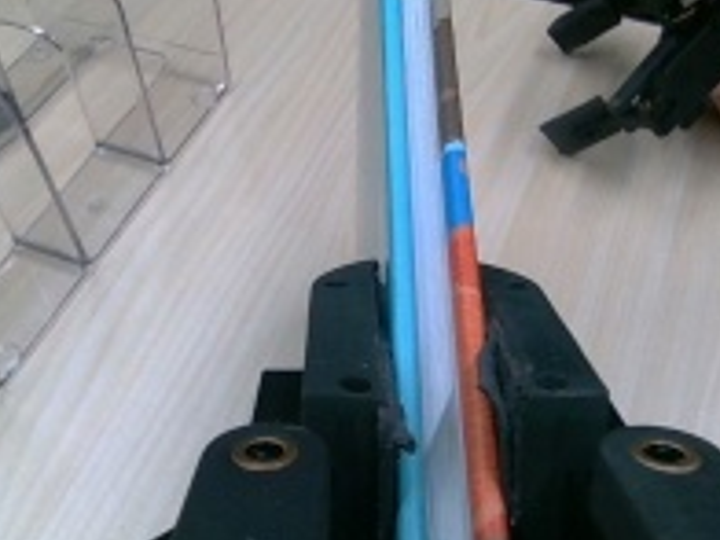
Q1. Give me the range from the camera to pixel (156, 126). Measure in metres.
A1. around 0.468 metres

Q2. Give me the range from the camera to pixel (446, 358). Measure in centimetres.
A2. around 9.3 centimetres

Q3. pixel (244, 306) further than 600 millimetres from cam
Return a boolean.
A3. false

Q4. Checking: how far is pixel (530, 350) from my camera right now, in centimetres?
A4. around 8.7 centimetres

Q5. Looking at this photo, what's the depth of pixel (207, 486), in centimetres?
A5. around 6.8 centimetres

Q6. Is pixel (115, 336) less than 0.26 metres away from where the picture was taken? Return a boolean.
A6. false

